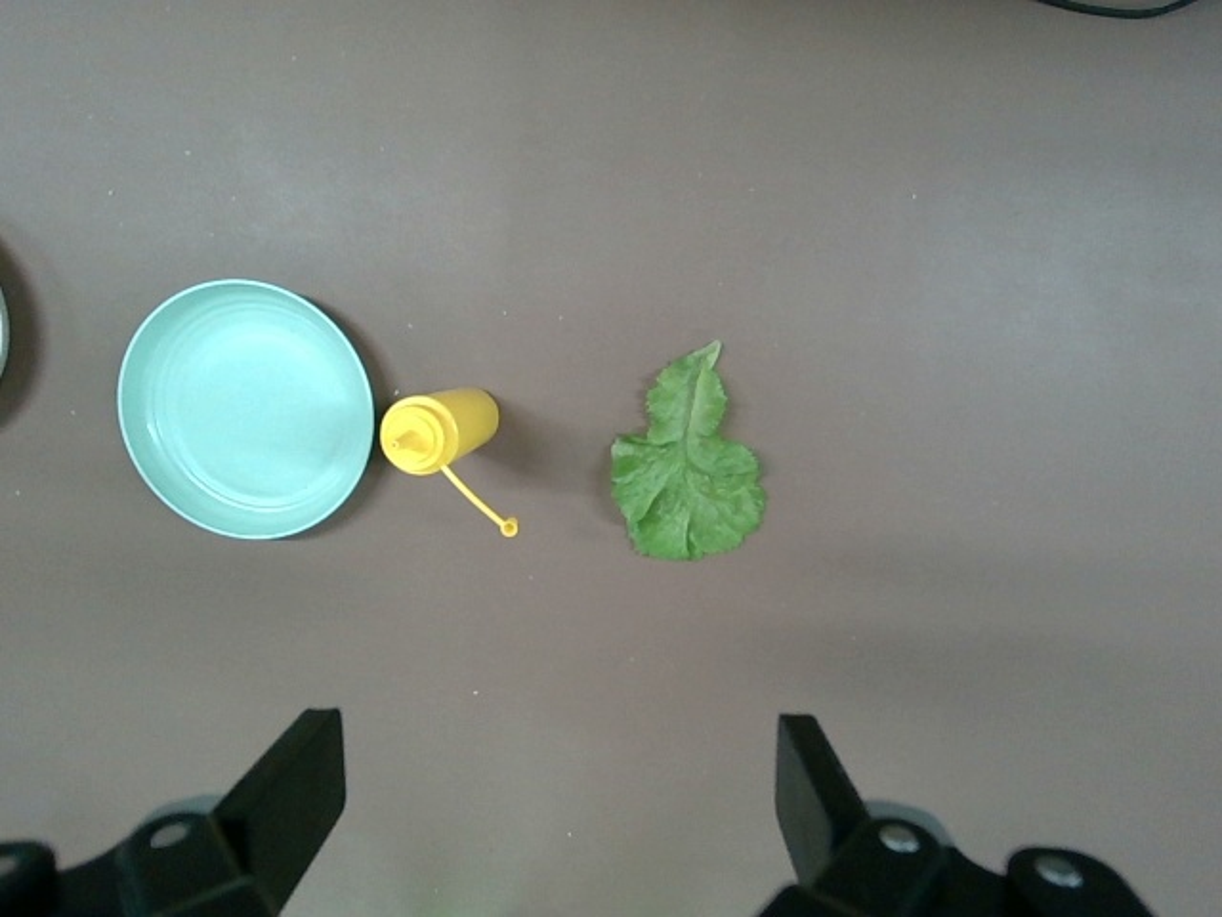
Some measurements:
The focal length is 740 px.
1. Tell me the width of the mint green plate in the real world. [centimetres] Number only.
20.1
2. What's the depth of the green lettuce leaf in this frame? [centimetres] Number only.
57.1
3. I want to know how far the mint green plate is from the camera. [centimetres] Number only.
57.8
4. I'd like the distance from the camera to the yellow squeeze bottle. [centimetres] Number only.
43.5
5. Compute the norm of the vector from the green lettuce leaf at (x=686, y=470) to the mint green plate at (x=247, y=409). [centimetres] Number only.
34.7
